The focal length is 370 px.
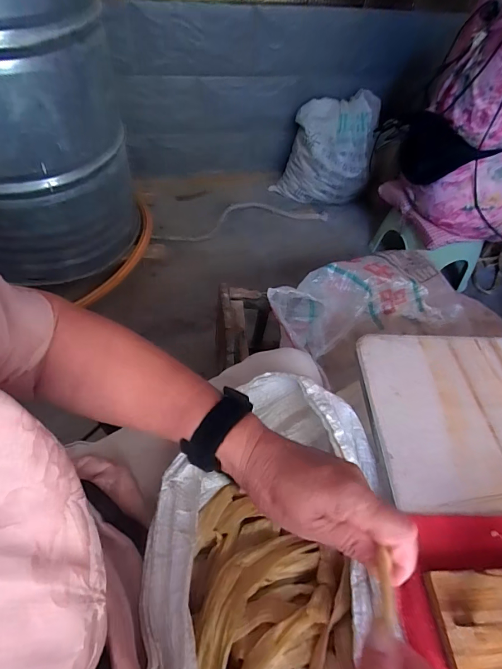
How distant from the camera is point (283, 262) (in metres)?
1.403

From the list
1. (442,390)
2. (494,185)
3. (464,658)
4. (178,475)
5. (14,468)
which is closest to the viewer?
(14,468)

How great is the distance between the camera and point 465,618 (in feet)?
0.886

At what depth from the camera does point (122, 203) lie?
3.621ft

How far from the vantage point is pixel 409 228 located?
1115mm

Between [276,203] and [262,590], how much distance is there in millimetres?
1441

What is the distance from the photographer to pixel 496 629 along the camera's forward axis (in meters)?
0.267

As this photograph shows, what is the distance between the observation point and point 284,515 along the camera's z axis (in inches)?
10.17

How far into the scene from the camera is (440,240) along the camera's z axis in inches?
40.47

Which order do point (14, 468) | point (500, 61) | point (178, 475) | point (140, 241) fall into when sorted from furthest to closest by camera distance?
point (140, 241), point (500, 61), point (178, 475), point (14, 468)

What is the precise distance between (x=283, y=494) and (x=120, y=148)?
1005 millimetres

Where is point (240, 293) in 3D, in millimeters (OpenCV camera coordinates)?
(-24, -91, 829)

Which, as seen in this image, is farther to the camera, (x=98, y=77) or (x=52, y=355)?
(x=98, y=77)

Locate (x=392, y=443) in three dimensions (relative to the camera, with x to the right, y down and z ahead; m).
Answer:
(0.141, 0.109, 0.374)

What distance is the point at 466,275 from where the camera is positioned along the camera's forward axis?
1184 mm

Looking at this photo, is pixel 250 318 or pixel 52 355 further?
pixel 250 318

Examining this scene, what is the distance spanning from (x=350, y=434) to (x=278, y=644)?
7.55 inches

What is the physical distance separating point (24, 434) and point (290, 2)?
157.8 cm

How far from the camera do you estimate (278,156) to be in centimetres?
158.5

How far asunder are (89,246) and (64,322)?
0.832 metres

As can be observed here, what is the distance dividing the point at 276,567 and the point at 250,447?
17.4 centimetres

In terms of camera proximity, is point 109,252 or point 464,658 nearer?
point 464,658

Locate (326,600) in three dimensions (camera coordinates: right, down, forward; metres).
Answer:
(0.069, 0.245, 0.344)
